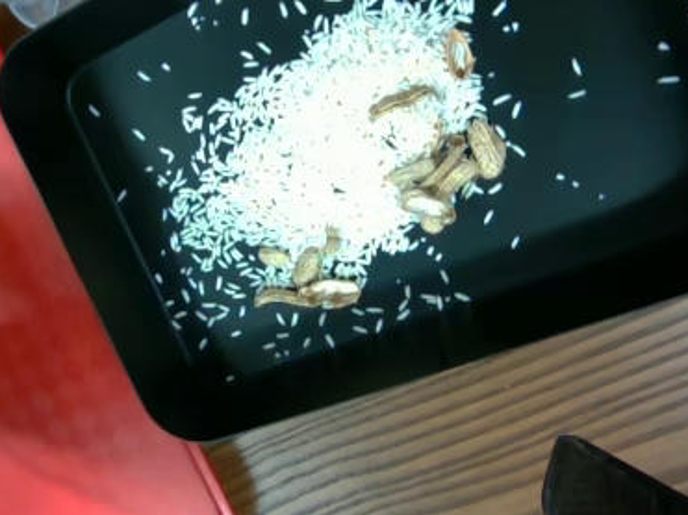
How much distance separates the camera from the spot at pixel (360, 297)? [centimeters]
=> Approximately 27.7 cm.
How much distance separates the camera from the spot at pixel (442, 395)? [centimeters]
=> Approximately 28.9 cm.
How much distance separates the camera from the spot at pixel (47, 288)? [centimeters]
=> Approximately 28.8 cm.
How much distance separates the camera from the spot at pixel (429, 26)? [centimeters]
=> Approximately 24.5 cm.
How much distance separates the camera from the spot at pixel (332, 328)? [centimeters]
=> Approximately 28.2 cm.
